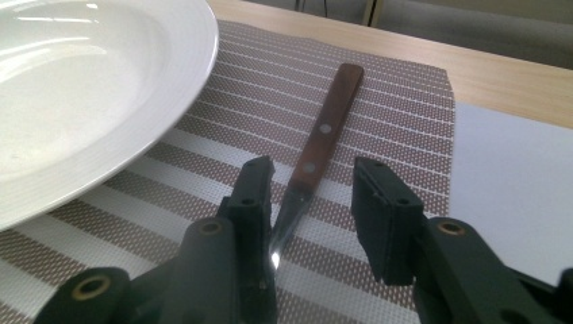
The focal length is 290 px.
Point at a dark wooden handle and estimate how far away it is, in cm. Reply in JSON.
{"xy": [327, 128], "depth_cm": 15.6}
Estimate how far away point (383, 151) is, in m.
0.16
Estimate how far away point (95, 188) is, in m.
0.14
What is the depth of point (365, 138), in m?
0.16
